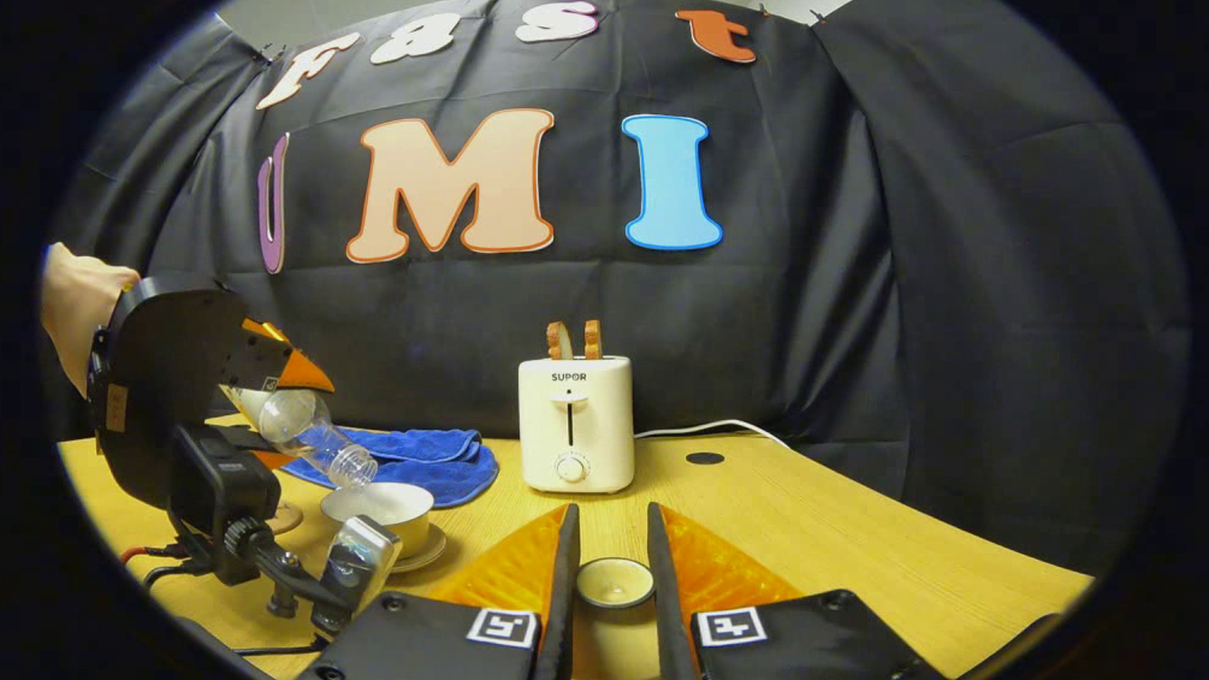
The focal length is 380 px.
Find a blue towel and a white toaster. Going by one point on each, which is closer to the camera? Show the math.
Blue towel: pixel (443, 462), depth: about 45.4 cm
White toaster: pixel (576, 390), depth: about 40.4 cm
Comparison: 40.4 < 45.4
Closer: white toaster
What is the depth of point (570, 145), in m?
0.618
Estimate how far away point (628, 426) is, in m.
0.423
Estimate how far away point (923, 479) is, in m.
0.482
